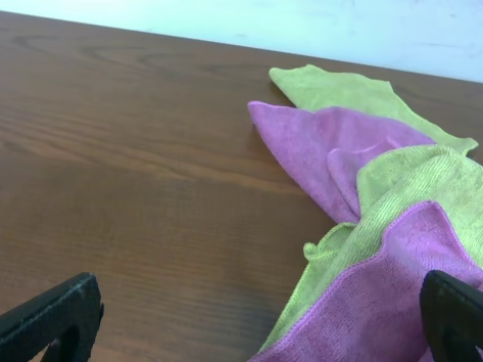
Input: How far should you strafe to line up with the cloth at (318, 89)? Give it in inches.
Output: From here, 3.2 inches to the right.
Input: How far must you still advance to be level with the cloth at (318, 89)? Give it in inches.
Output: About 15.0 inches, forward only.
